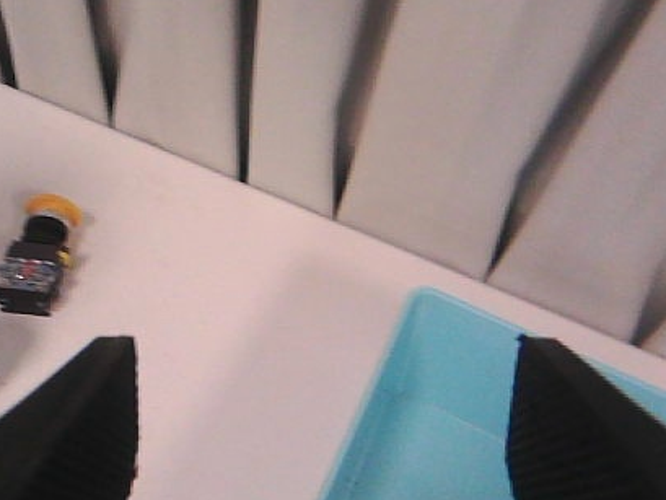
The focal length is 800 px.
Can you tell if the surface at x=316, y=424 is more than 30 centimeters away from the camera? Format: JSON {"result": true}
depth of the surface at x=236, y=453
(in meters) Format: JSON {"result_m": 0.501}
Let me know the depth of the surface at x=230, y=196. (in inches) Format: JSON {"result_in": 24.9}
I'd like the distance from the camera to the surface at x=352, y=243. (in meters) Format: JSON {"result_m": 0.622}
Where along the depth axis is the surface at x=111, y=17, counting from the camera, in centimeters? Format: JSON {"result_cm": 58.6}
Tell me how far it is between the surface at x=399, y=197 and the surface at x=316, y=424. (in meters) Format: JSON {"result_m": 0.170}
